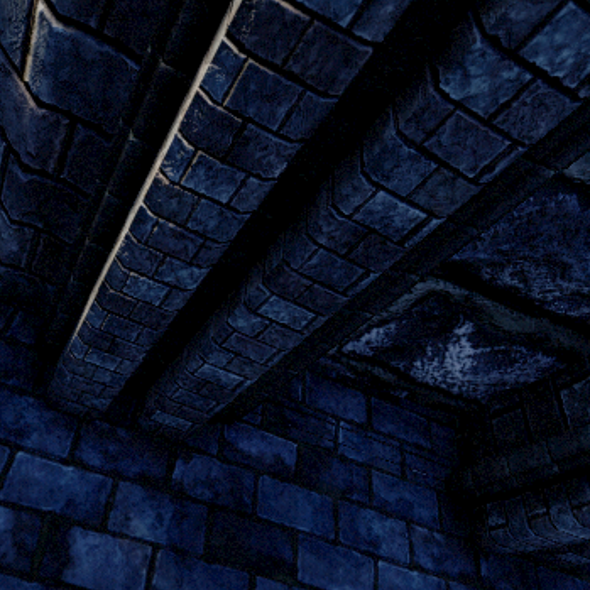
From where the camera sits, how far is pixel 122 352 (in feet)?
5.02

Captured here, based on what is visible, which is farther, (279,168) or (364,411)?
(364,411)

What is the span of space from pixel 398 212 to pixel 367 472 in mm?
1692

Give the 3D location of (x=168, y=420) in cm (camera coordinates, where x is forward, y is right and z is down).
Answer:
(191, -47, 46)

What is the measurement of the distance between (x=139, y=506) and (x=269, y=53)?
1601 mm

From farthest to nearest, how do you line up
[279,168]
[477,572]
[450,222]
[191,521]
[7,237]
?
[477,572] > [191,521] > [7,237] > [450,222] > [279,168]

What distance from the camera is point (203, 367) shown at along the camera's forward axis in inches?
63.8

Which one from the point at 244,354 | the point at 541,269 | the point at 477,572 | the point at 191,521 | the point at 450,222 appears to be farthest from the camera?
the point at 477,572

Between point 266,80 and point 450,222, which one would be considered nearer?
point 266,80

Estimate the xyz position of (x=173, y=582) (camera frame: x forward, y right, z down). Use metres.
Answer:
(1.79, -0.42, 0.98)

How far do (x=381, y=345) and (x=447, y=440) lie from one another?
735 mm

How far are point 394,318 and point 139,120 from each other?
1524mm

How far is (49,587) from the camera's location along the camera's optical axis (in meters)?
1.57

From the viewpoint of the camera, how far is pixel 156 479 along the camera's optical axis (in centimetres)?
194

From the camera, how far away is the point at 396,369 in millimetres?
2680

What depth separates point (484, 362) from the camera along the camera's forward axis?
259 cm

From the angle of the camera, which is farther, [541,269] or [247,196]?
[541,269]

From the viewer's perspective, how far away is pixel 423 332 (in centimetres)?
244

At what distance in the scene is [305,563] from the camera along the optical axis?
2.10 meters

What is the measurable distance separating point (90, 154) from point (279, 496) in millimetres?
1507

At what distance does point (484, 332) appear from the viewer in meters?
2.42

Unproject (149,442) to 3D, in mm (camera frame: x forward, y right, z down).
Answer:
(2004, -562, 564)

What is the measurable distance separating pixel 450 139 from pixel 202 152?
1.43 feet
